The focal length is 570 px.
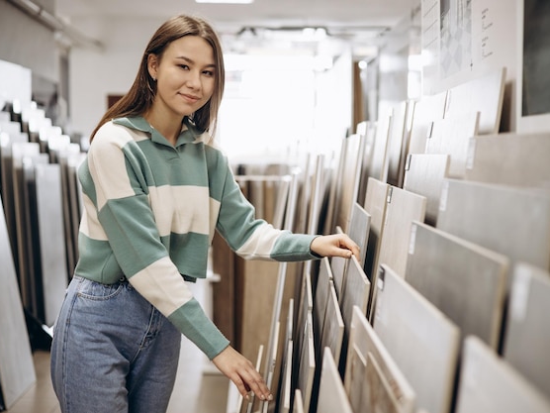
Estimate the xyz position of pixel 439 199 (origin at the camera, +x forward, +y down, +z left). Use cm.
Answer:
(126, -2, -36)

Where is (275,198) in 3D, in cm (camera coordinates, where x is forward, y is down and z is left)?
(345, -5, 0)

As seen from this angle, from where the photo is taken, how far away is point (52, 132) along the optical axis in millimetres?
4610

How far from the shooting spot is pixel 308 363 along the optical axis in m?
1.26

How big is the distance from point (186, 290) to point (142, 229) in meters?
0.17

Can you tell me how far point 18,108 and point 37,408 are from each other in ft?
8.12

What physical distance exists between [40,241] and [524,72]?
3195 mm

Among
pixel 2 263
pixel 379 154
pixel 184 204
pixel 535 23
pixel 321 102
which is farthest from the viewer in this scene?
pixel 321 102

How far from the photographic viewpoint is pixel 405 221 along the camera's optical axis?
1279mm

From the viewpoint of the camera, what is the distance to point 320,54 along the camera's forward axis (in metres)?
9.60

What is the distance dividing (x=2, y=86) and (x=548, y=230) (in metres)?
5.11

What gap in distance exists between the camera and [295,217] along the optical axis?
3183mm

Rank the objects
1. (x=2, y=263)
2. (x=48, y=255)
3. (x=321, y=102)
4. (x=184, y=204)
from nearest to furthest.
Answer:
(x=184, y=204) → (x=2, y=263) → (x=48, y=255) → (x=321, y=102)

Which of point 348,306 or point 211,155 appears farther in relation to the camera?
point 211,155

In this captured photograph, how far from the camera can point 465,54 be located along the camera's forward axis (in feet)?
5.43

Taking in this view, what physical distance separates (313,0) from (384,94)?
278 centimetres

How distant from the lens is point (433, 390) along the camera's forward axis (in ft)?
2.53

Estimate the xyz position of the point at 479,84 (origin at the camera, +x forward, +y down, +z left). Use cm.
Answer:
(141, -30, -50)

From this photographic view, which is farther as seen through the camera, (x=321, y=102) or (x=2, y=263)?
(x=321, y=102)

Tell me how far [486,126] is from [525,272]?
0.76m

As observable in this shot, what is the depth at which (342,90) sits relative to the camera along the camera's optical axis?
409 cm

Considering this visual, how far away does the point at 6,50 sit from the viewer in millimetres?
5135

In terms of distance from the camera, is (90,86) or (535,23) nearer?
(535,23)
